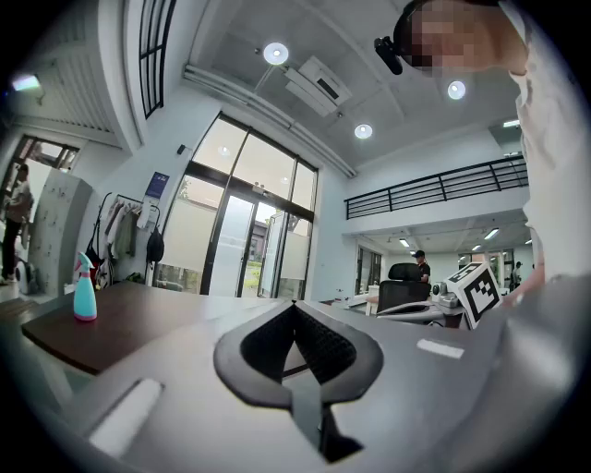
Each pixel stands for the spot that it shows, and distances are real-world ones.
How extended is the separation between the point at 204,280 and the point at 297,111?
16.813ft

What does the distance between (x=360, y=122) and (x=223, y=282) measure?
576.7 cm

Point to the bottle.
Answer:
(85,291)

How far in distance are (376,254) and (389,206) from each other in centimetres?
388.2

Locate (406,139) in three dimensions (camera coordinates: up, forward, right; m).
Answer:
(3.018, 3.187, 3.515)

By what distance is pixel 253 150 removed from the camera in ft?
10.356

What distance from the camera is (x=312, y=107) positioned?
2.938 metres

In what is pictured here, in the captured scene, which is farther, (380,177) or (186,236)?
(380,177)

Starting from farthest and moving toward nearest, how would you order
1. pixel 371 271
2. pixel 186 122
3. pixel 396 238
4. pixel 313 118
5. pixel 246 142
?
pixel 371 271 > pixel 396 238 > pixel 313 118 > pixel 246 142 > pixel 186 122

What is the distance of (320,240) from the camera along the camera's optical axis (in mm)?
3880

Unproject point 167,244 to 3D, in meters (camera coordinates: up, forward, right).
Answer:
(-0.173, 1.957, -2.249)

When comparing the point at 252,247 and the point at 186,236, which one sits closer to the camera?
the point at 186,236

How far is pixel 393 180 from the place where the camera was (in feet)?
11.708

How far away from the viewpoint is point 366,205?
420.4cm

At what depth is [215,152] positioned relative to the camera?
8.427ft

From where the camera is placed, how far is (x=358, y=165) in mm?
4639

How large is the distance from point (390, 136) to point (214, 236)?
5.666 meters

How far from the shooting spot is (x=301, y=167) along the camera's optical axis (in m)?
4.190
